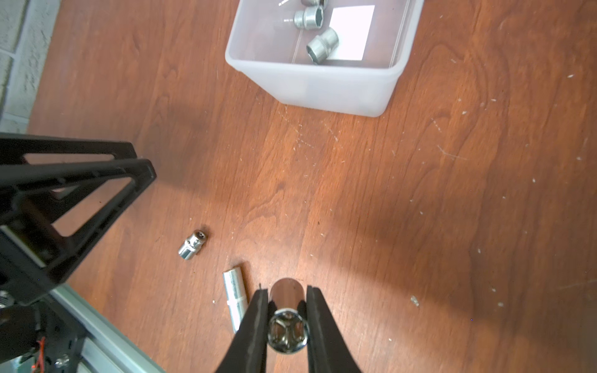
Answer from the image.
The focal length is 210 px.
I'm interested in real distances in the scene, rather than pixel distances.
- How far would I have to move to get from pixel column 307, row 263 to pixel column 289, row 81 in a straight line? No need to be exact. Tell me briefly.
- My estimate is 0.13 metres.
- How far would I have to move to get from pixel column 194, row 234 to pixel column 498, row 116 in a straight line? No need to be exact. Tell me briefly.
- My estimate is 0.26 metres.
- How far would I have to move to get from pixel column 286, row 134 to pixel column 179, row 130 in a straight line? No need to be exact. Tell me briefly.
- My estimate is 0.14 metres.
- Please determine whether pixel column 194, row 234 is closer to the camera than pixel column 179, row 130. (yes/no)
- yes
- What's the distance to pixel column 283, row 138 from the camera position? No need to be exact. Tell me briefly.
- The depth is 0.20 metres.
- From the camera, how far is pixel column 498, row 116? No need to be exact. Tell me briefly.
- Maybe 0.14 metres.
